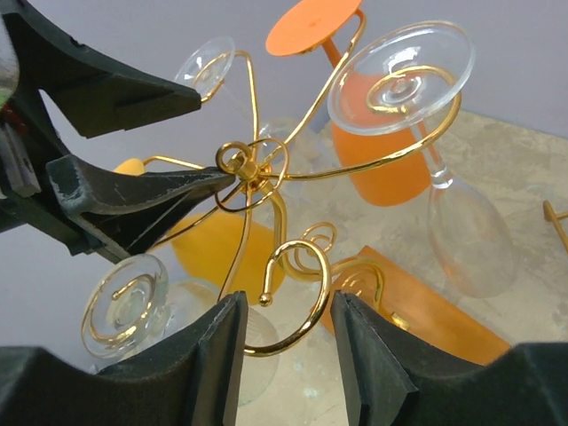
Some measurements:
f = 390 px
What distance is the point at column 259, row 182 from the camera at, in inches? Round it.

Roughly 9 inches.

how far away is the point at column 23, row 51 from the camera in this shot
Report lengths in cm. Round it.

It's 17 centimeters away.

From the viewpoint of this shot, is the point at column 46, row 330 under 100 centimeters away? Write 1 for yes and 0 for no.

1

